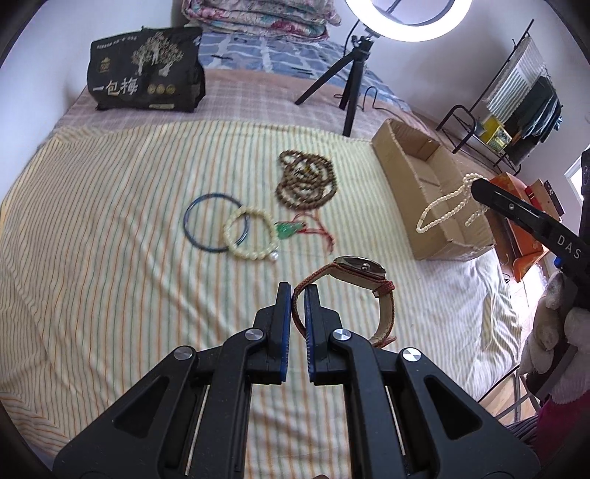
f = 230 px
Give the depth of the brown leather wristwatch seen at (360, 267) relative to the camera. 121 mm, roughly.
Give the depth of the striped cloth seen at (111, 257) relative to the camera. 169 mm, roughly.
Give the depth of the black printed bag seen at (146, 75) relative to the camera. 236 mm, roughly.
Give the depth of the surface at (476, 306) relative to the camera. 276 mm, roughly.
